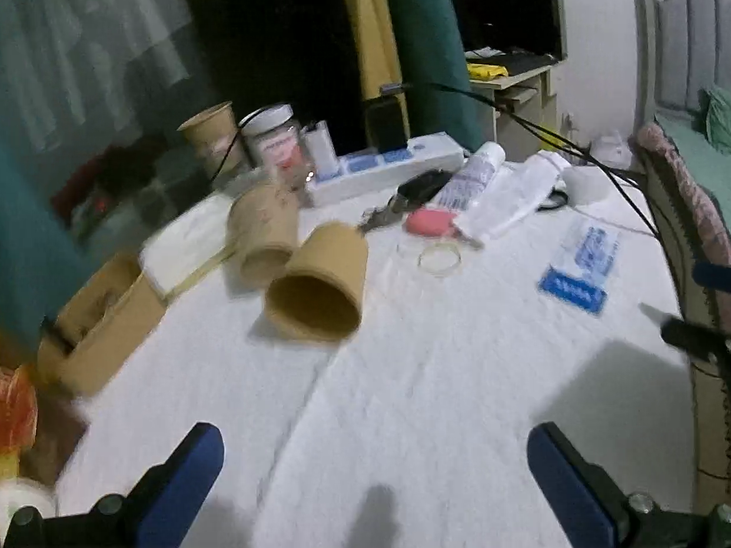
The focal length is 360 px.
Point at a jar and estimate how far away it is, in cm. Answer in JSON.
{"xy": [271, 130], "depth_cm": 38.9}
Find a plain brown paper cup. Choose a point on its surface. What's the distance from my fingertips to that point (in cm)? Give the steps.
Where the fingertips would meet: pixel (372, 415), depth ~ 13.1 cm
Plain brown paper cup: pixel (314, 300), depth ~ 27.9 cm
Forward = object depth - fingertip depth = 27.9 - 13.1 = 14.8 cm
Right of the fingertips ~ -4.6 cm
Down from the fingertips ~ -5.0 cm
Straight-line distance = sqrt(forward**2 + right**2 + down**2) = sqrt(14.8**2 + (-4.6)**2 + (-5.0)**2) = 16.3 cm
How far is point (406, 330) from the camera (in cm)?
26.1
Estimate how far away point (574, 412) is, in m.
0.191
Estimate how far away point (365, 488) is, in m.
0.192
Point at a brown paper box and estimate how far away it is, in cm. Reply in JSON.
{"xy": [118, 306], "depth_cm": 28.5}
